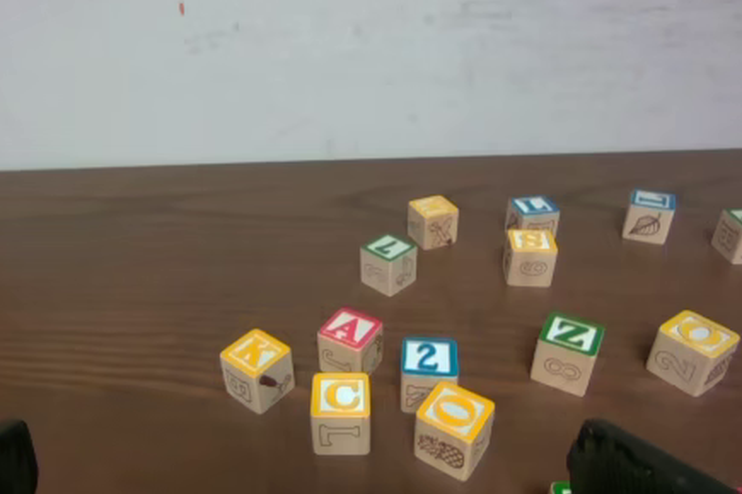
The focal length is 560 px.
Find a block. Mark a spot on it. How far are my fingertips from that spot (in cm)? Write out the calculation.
Where the fingertips would meet: pixel (291, 451), depth: about 9.5 cm
Block: pixel (693, 350), depth: about 29.1 cm
Ahead = object depth - fingertip depth = 29.1 - 9.5 = 19.6 cm
Right of the fingertips: about 21.1 cm
Down from the fingertips: about 1.6 cm
Distance = sqrt(ahead^2 + right^2 + down^2) = sqrt(19.6^2 + 21.1^2 + 1.6^2) = 28.8 cm
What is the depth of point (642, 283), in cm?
38.9
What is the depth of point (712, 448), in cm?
27.4
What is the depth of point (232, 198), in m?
0.558
